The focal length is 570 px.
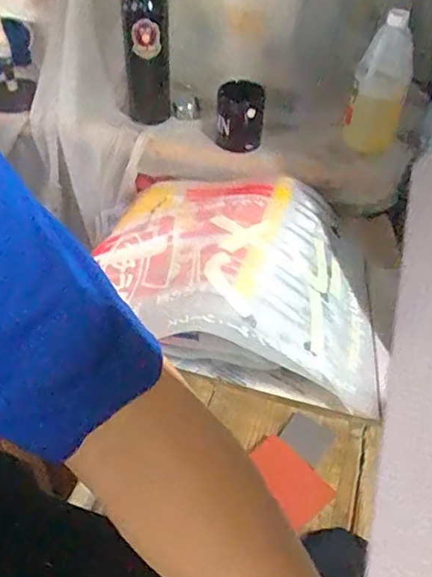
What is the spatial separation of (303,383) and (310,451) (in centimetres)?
17.2

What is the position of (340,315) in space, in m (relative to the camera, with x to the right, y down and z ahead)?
(0.189, 0.041, 0.867)

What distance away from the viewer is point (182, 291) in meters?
0.748

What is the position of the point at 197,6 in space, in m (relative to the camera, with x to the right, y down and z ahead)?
(-0.036, -0.541, 1.097)

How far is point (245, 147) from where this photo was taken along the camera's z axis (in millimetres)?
1057

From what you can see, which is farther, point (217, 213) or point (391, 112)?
point (391, 112)

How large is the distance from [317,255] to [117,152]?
0.465 metres

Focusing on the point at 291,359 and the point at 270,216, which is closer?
the point at 291,359

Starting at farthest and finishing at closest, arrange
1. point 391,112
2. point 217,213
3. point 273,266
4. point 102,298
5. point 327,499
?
point 391,112, point 217,213, point 273,266, point 327,499, point 102,298

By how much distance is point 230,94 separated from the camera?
41.27 inches

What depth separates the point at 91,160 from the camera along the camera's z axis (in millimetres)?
1120

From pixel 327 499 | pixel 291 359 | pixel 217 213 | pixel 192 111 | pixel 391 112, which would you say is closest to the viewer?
pixel 327 499

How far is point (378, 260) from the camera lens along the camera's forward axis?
1018 millimetres

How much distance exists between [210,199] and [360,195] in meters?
0.297

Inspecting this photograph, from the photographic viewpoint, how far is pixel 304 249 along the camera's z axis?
0.886 m

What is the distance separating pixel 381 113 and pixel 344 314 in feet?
1.281

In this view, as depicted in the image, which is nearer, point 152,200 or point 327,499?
point 327,499

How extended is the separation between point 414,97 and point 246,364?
712 millimetres

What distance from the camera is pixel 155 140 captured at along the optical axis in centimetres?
111.8

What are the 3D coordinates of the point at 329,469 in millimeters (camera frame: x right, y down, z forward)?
(125, 199, 625)

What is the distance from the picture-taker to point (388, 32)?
92.9 centimetres

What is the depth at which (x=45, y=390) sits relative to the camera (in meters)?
0.277

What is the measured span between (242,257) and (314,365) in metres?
0.179
